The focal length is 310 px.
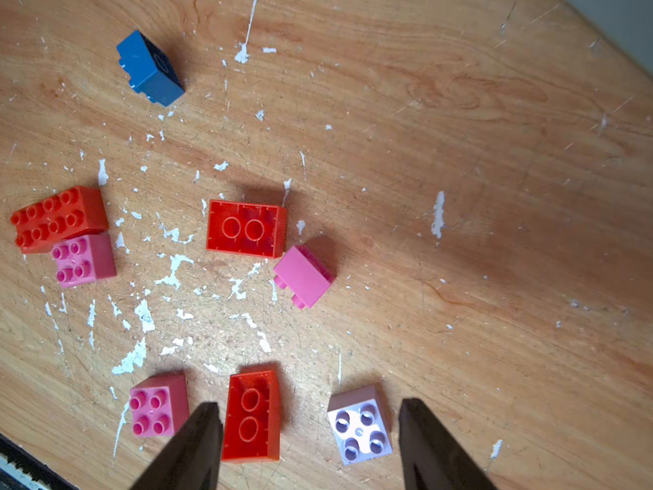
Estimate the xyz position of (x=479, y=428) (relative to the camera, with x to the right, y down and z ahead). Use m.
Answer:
(0.096, 0.108, 0.203)

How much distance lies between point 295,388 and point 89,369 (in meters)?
0.171

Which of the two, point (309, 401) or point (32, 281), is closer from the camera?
point (309, 401)

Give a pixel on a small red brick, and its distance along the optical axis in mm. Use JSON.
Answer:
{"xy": [252, 416], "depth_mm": 203}

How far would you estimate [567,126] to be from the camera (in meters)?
0.194

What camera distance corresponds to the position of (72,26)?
0.240 m

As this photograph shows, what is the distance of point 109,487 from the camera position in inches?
9.44

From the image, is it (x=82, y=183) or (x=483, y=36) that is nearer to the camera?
(x=483, y=36)

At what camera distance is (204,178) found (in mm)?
226

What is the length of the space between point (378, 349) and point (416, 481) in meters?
0.124

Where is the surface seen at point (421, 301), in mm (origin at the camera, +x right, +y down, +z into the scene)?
(61, 34, 207)

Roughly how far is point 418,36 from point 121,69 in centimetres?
22.5

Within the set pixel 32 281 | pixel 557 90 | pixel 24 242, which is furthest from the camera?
pixel 32 281

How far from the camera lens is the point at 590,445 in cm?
19.5

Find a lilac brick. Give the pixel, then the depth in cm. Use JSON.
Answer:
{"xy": [359, 423], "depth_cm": 19.2}

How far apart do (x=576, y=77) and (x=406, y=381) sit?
20.4 centimetres

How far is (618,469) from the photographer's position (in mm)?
194

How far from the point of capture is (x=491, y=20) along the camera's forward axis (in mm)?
199

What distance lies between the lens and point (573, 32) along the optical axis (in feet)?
0.634
